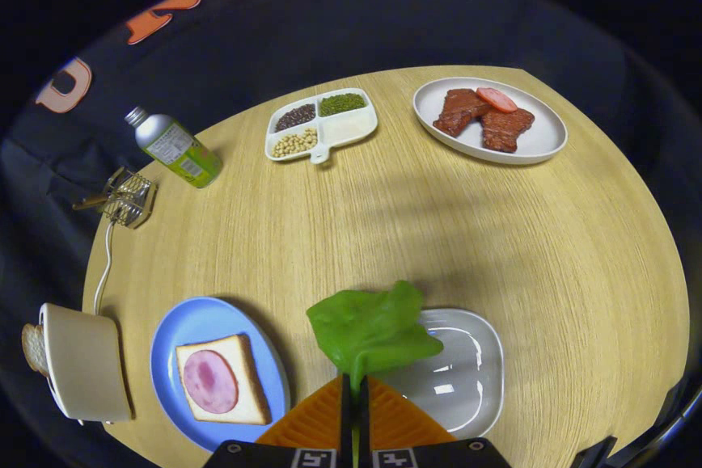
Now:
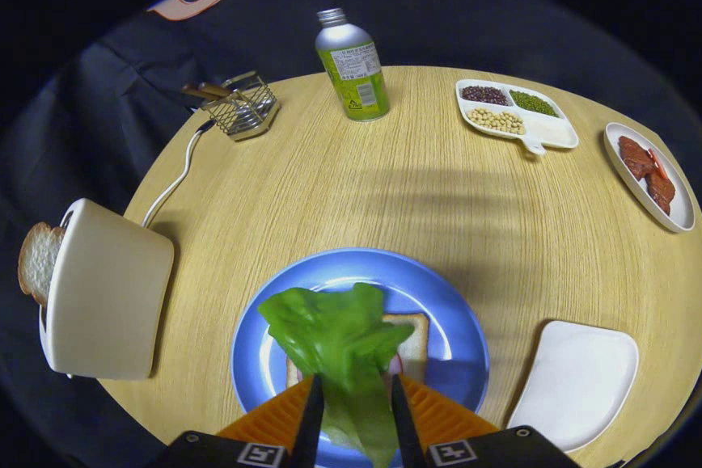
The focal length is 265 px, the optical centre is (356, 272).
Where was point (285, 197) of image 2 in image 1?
[164, 269]
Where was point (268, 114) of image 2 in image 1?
[147, 199]
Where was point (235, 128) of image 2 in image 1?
[128, 219]
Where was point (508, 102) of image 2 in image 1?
[314, 115]
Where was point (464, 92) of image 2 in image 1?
[278, 123]
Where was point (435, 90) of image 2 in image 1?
[260, 130]
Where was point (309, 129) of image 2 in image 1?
[173, 206]
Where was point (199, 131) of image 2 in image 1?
[111, 223]
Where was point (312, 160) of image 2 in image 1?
[175, 234]
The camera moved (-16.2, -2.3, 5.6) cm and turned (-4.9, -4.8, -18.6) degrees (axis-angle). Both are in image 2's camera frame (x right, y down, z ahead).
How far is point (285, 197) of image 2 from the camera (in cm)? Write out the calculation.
Same point in image 1: (164, 269)
Lens distortion: too large to triangulate
Depth: about 29.0 cm
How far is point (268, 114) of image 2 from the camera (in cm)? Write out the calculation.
Same point in image 1: (147, 199)
Lens distortion: too large to triangulate
Depth: about 33.8 cm
